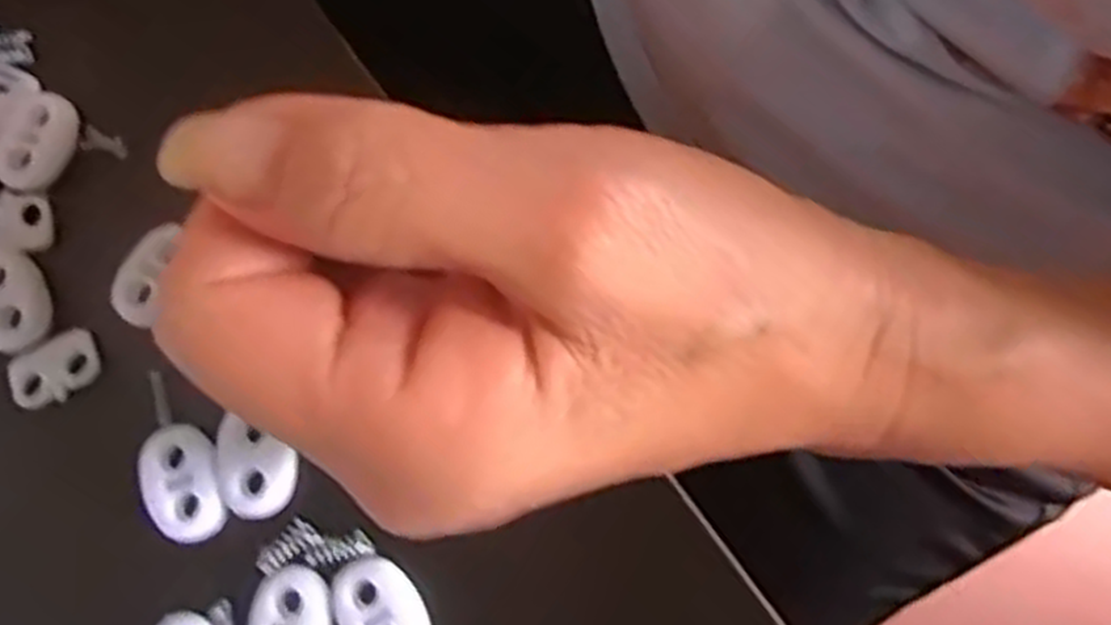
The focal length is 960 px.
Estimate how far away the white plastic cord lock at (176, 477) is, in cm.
19.4
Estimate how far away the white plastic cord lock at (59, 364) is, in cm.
20.4
